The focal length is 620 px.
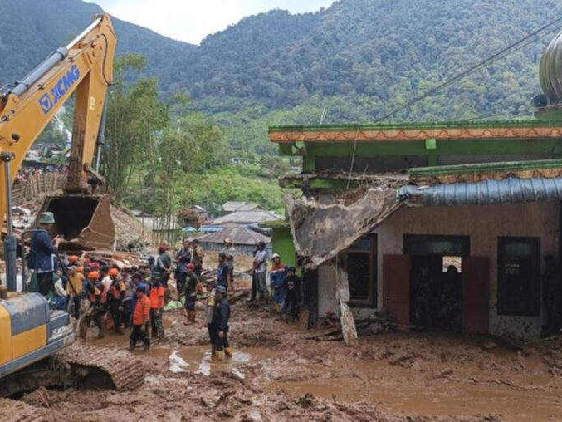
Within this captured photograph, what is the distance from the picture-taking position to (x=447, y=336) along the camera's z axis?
39.7 feet

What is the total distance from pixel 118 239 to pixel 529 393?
21.7 m

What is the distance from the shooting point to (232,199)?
2282 inches

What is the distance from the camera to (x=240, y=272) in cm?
2396

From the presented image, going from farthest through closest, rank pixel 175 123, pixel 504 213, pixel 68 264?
1. pixel 175 123
2. pixel 68 264
3. pixel 504 213

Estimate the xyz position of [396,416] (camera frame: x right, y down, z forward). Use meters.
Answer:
(1.51, 2.68, 7.95)

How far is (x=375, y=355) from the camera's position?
1088cm

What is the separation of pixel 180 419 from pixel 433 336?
6.28m

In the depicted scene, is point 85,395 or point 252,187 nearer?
point 85,395

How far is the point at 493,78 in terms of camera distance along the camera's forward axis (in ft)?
221

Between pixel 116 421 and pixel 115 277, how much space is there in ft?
20.3

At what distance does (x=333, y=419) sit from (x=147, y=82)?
28.3 metres

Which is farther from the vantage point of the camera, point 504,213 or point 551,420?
point 504,213

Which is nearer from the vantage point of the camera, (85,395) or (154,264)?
(85,395)

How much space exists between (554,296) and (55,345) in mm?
9195

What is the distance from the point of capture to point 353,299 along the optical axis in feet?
44.0

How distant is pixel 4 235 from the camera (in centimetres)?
1010

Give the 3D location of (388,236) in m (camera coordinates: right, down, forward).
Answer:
(2.31, 0.55, 13.15)

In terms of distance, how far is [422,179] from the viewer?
1085 cm

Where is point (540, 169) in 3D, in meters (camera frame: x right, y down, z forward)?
(4.32, -0.70, 9.94)

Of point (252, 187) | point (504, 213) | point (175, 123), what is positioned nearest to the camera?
point (504, 213)

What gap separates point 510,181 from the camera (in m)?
10.1

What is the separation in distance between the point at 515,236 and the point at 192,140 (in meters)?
22.0
